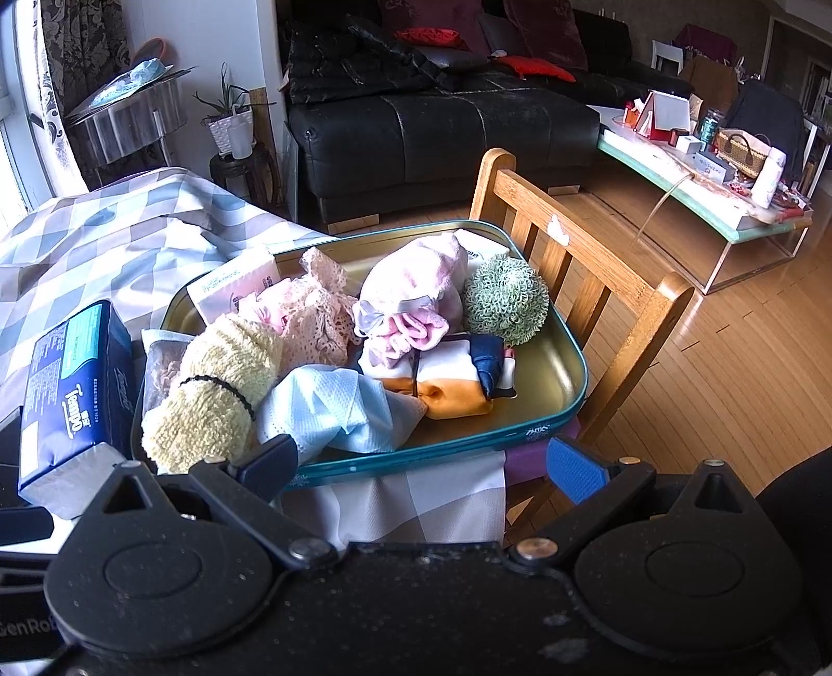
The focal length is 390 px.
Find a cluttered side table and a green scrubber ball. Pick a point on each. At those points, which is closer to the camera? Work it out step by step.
Cluttered side table: at (667, 165), depth ≈ 92.5 cm
Green scrubber ball: at (505, 307), depth ≈ 23.5 cm
Depths: 23.5 < 92.5
Closer: green scrubber ball
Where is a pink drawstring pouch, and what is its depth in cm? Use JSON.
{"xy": [411, 291], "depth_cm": 22.5}
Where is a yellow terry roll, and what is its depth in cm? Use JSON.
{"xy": [212, 388], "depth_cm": 16.4}
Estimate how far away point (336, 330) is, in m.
0.251
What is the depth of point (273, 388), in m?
0.189
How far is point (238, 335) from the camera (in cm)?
18.7
